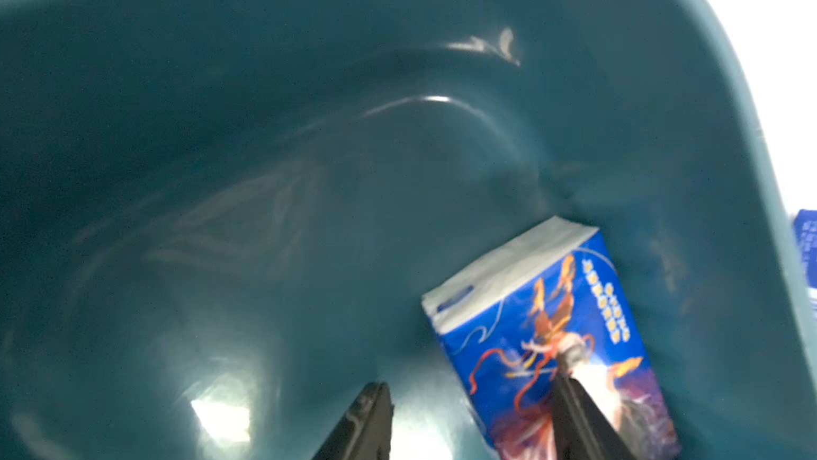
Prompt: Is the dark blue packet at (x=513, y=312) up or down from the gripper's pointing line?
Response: In the gripper frame, the vertical direction toward the dark blue packet at (x=513, y=312) is up.

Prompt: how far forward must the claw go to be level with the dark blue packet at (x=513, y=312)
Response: About 0.5 cm, forward only.

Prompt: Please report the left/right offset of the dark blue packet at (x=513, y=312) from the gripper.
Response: 1.3 cm right to line up with the dark blue packet at (x=513, y=312).

